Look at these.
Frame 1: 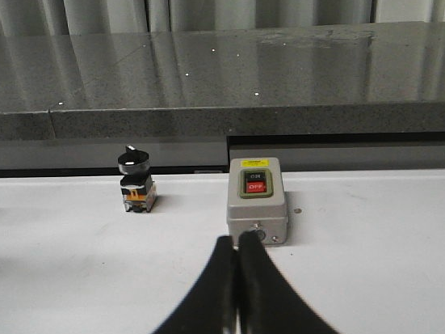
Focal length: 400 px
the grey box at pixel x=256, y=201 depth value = 38.3 cm.
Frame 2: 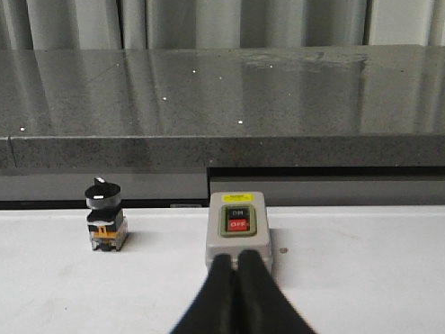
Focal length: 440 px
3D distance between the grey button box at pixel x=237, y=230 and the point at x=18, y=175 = 30.2 cm.
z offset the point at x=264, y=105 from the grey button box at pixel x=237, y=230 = 21.0 cm.
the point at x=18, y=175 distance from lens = 54.5 cm.
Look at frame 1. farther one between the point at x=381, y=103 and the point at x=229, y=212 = The point at x=381, y=103.
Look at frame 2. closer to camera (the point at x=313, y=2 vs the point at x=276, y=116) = The point at x=276, y=116.
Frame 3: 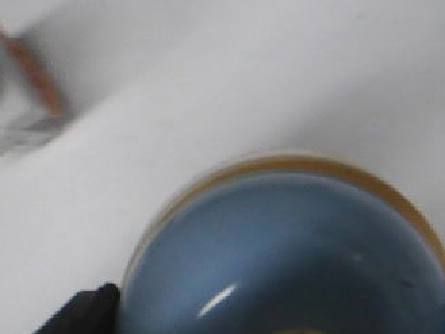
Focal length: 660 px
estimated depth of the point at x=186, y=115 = 23.9 cm.
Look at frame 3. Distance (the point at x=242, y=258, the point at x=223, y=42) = 15.5 cm.
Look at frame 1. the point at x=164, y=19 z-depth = 103.3 cm.
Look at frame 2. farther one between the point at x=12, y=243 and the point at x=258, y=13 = The point at x=258, y=13.
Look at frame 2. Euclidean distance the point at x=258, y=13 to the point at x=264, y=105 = 55.9 cm.
